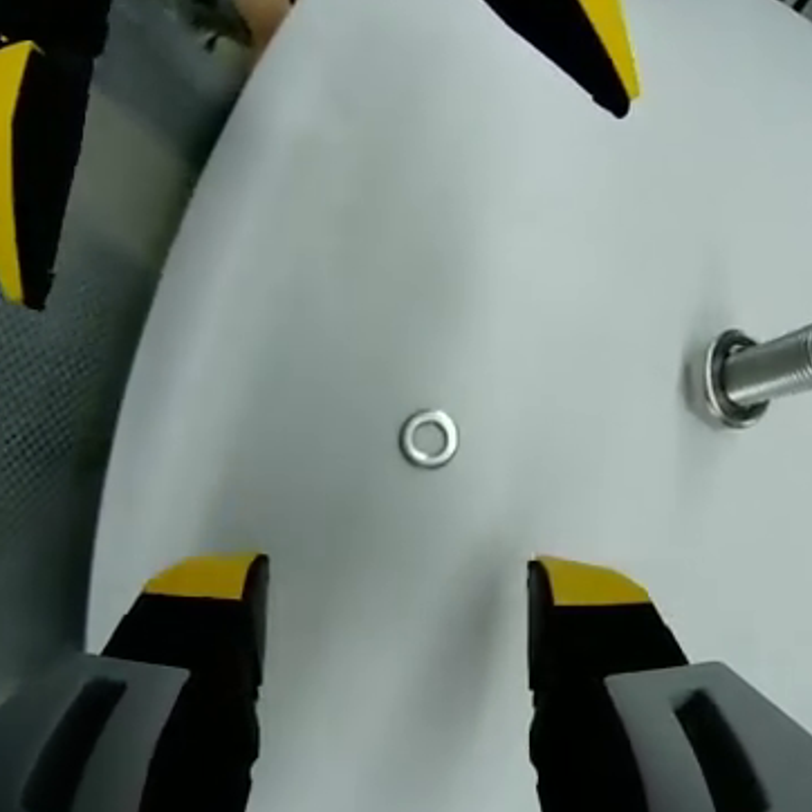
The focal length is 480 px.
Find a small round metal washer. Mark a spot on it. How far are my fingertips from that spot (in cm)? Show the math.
Where the fingertips would meet: at (389, 574), depth ≈ 12.5 cm
Small round metal washer: at (422, 422), depth ≈ 15.8 cm
Forward = object depth - fingertip depth = 15.8 - 12.5 = 3.3 cm
Right of the fingertips ≈ 1.2 cm
Down from the fingertips ≈ -4.0 cm
Straight-line distance = √(forward² + right² + down²) = √(3.3² + 1.2² + (-4.0)²) = 5.3 cm
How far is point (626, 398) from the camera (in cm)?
15.6
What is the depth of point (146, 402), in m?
0.165
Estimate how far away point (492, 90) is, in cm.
18.7
